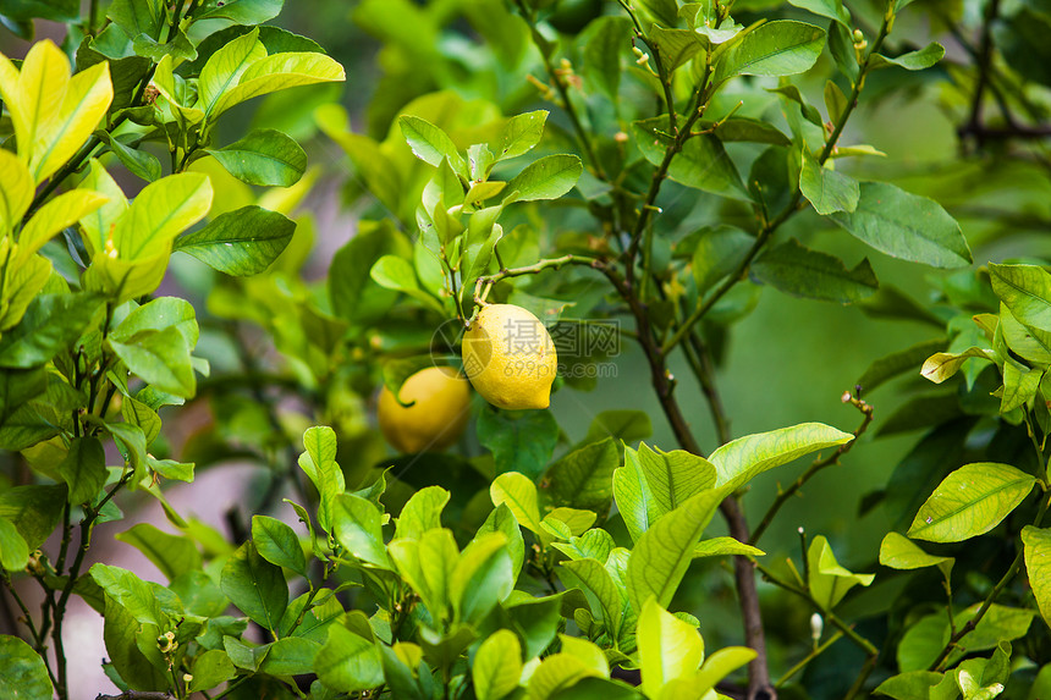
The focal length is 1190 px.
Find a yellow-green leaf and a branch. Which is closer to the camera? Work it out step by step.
Yellow-green leaf: at (279, 77), depth ≈ 78.8 cm
Branch: at (815, 468), depth ≈ 97.2 cm
Comparison: 78.8 < 97.2
Closer to the camera: yellow-green leaf
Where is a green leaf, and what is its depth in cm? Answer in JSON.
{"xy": [771, 451], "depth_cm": 78.6}
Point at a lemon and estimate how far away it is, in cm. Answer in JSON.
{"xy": [510, 357], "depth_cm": 84.8}
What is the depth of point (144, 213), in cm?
72.8
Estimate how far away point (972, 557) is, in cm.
106.4
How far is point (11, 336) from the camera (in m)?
0.700
